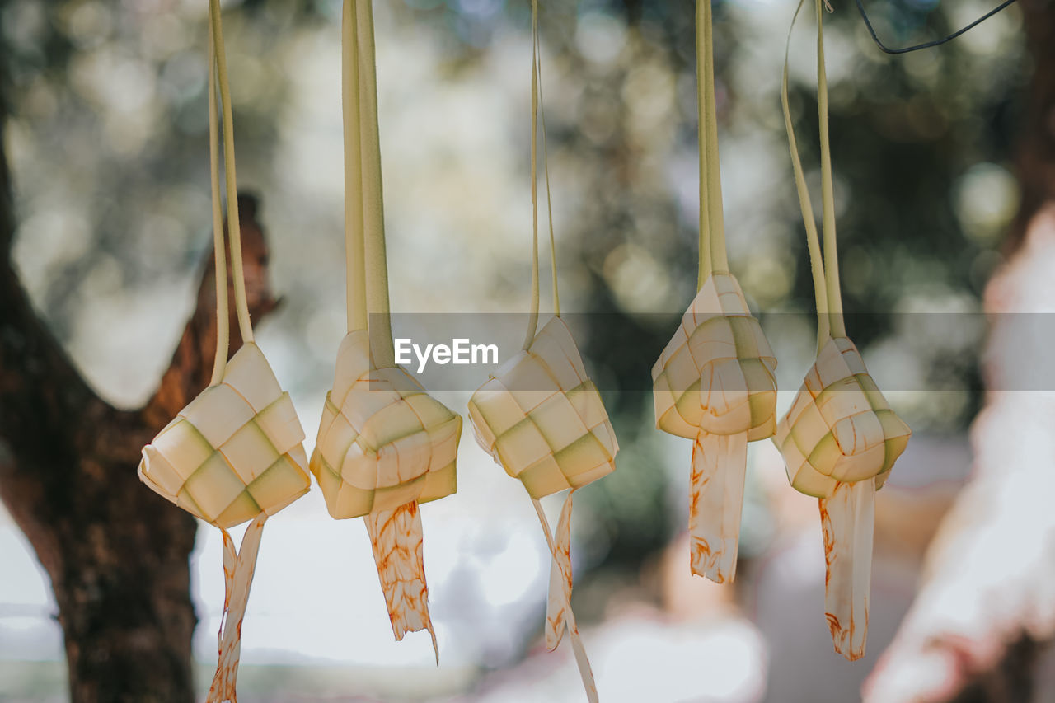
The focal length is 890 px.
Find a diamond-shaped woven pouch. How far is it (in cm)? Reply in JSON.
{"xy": [381, 438], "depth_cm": 40.8}
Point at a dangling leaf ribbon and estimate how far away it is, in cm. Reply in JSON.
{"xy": [564, 594], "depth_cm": 44.1}
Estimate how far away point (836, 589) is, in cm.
47.6
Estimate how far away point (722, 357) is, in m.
0.449
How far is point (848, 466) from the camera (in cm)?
46.6
